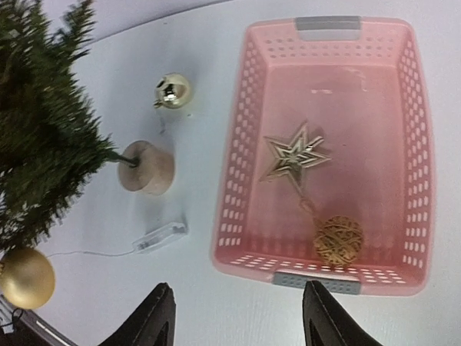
Do we move right or left to line up with the wicker ball at (338, 241)? Write 'can't see it' for anything that's not in the picture.
=> Right.
How far forward must the end effector still travel before its fingertips draw even with the pink basket at (231, 170)? [centimeters]
Write 'can't see it' for anything that's not in the picture.
=> Around 18.3 cm.
How far to the side of the end effector does the gold star at (296, 156) lie? [centimeters]
Write 'can't see it' for anything that's not in the picture.
=> 7.3 cm to the right.
Does the photo show a small shiny gold bauble? (yes/no)
=> Yes.
